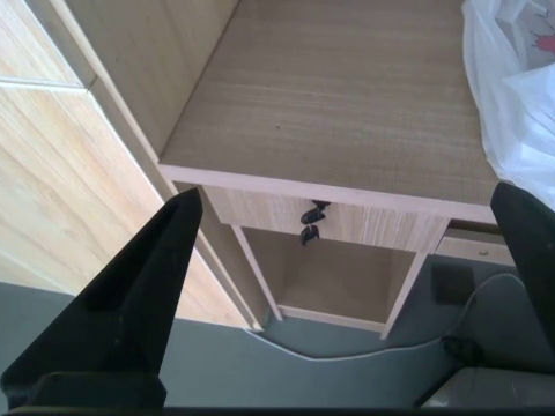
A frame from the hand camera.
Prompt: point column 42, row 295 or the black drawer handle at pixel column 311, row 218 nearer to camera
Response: the black drawer handle at pixel column 311, row 218

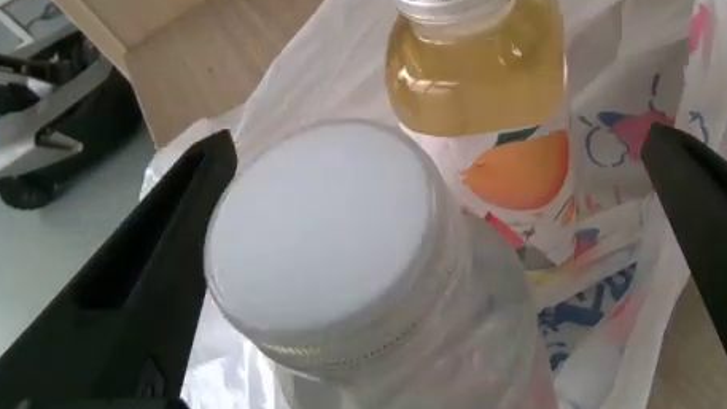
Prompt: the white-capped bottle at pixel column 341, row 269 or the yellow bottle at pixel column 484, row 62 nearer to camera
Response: the white-capped bottle

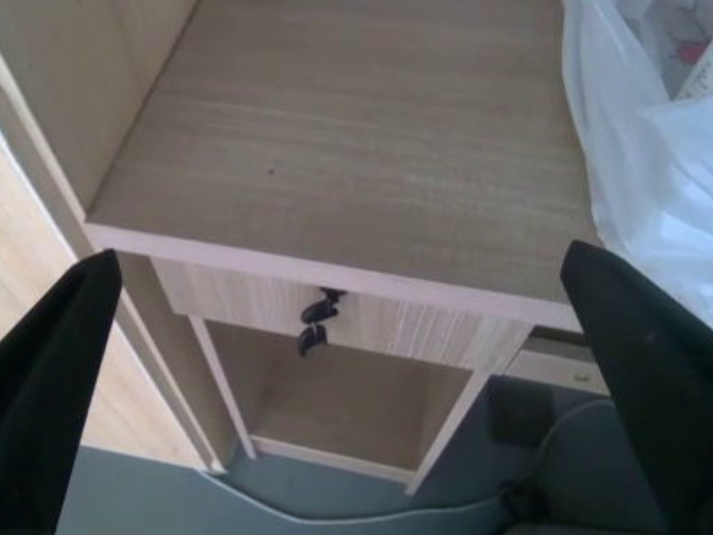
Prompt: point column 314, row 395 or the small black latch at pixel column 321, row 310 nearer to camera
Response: the small black latch at pixel column 321, row 310

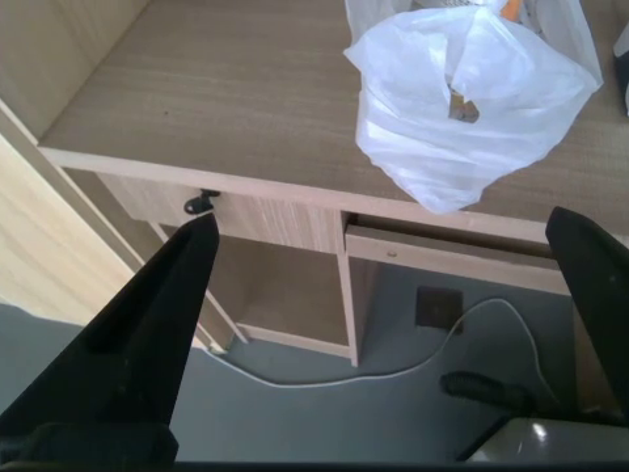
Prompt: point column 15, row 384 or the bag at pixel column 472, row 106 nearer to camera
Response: the bag at pixel column 472, row 106

